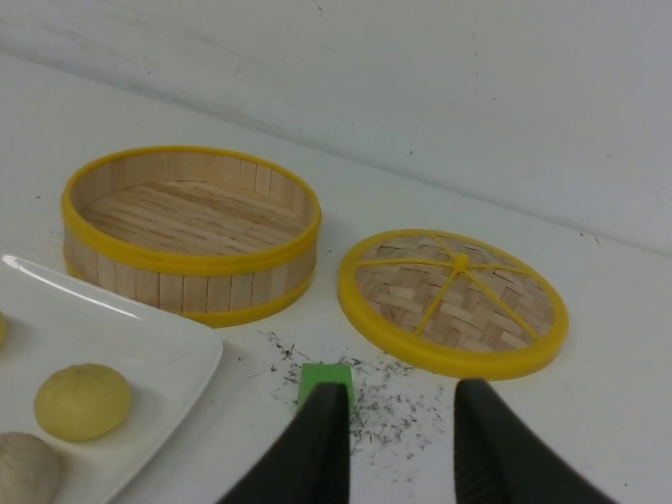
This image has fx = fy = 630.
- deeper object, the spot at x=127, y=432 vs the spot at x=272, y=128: The spot at x=272, y=128.
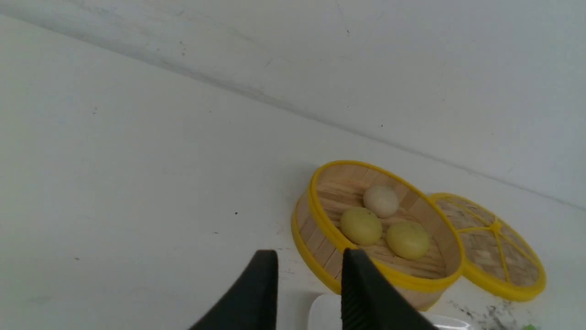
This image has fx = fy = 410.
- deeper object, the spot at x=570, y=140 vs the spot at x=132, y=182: The spot at x=570, y=140.
